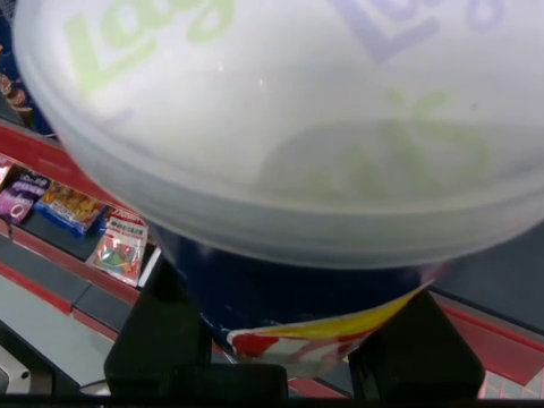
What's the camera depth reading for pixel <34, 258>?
approximately 116.9 centimeters
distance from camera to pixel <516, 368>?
approximately 27.4 centimeters
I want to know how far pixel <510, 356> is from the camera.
approximately 27.0 centimeters
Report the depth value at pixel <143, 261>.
approximately 72.3 centimeters
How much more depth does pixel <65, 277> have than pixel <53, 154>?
approximately 77.7 centimeters
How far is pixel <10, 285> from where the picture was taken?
approximately 117.6 centimeters
